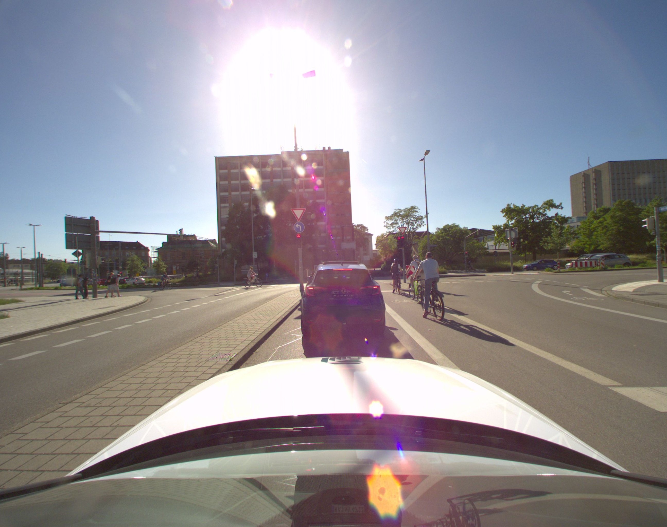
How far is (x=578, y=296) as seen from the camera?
986 centimetres

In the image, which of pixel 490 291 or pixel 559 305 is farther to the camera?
pixel 490 291

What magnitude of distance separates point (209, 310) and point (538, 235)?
166 ft

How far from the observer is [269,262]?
176ft

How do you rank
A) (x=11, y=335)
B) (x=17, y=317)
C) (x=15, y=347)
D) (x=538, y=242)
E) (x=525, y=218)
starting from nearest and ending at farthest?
(x=15, y=347), (x=11, y=335), (x=17, y=317), (x=538, y=242), (x=525, y=218)

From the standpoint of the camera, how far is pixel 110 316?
9402 millimetres

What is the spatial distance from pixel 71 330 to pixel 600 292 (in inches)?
752

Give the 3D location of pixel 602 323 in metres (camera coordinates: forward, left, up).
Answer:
(5.90, -6.25, -1.43)

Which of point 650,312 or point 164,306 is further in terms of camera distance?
point 164,306

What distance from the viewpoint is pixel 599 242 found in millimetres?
49122

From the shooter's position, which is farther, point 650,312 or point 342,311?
point 650,312

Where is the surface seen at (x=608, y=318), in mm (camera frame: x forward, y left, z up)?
(6363, -6882, -1420)

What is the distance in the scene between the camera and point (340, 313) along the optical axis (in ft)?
16.2

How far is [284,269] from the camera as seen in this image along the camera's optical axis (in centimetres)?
6358

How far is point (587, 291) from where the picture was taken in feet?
35.7

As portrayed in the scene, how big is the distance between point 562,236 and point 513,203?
944 cm

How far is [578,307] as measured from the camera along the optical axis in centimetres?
783

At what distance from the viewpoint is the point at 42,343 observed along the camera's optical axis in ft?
19.4

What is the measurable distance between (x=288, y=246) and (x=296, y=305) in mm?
45003

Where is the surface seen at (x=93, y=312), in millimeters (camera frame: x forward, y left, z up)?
(10481, 10279, -2068)

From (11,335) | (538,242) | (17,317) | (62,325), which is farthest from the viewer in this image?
(538,242)

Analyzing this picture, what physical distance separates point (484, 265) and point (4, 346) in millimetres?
50823

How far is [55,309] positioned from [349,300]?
16.9m
